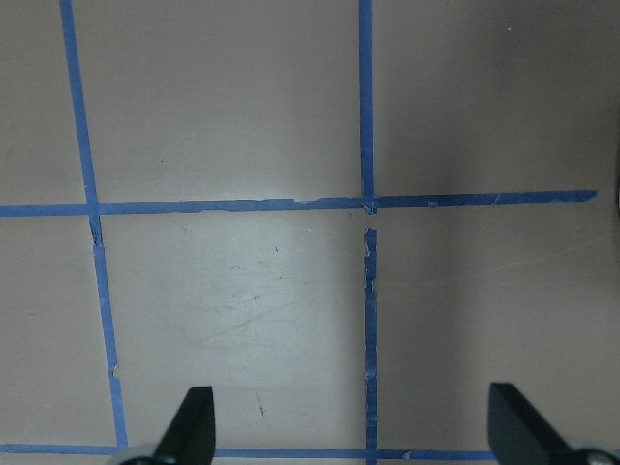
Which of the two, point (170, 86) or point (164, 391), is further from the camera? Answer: point (164, 391)
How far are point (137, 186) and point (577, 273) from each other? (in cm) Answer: 38.3
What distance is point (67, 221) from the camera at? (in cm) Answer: 39.3
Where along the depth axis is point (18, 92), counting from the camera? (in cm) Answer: 37.2
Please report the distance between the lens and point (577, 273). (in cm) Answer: 38.0
